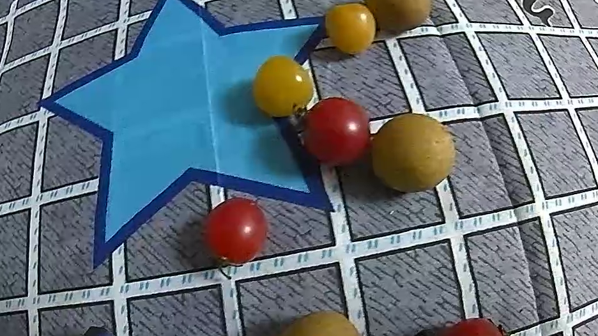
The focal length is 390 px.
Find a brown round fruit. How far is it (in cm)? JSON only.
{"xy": [397, 0], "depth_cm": 13.0}
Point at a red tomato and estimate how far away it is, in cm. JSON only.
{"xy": [237, 225], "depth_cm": 11.8}
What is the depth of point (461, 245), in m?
0.121
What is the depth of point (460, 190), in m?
0.126
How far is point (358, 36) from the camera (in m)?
0.135
